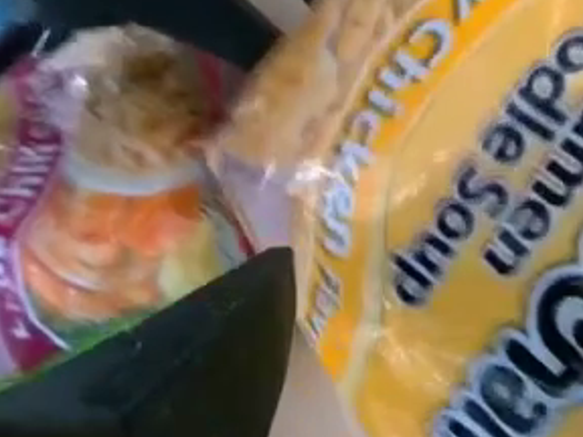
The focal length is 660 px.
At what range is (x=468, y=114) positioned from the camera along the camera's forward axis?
0.309 ft

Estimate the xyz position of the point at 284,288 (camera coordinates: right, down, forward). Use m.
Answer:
(0.000, 0.010, 0.096)

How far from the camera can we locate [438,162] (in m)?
0.097

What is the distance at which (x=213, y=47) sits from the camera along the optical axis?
6.24 inches

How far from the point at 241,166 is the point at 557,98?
0.072 m

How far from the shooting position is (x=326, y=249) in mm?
114

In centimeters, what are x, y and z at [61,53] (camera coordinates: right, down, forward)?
(-6.9, -5.1, 21.6)

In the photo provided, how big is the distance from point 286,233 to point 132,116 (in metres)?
0.076

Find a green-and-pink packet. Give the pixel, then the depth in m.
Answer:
(31, 213), 0.180 m

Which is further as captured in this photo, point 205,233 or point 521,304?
point 205,233

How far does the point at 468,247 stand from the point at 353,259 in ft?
0.071

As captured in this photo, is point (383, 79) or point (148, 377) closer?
point (148, 377)

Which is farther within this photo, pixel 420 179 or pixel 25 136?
pixel 25 136

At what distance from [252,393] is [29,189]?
0.386 ft

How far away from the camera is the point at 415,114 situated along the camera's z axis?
10.1cm

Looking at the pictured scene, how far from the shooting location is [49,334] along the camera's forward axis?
17.9 cm

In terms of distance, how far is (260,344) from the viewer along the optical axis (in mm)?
89

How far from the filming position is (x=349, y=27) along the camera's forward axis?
0.400 feet
